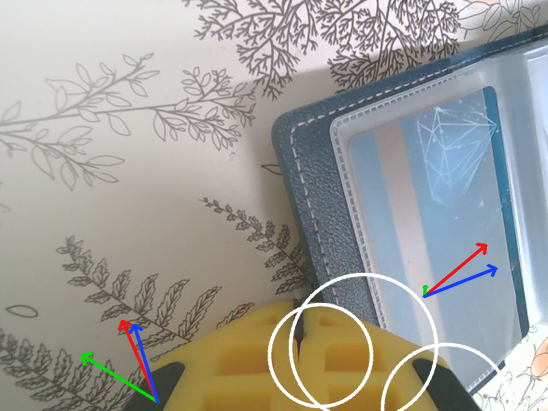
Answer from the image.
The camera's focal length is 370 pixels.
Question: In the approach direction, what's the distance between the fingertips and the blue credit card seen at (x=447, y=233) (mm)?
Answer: The approach-axis offset between the TCP and the blue credit card seen at (x=447, y=233) is 15 millimetres.

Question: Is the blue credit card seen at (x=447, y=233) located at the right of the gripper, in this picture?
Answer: Yes

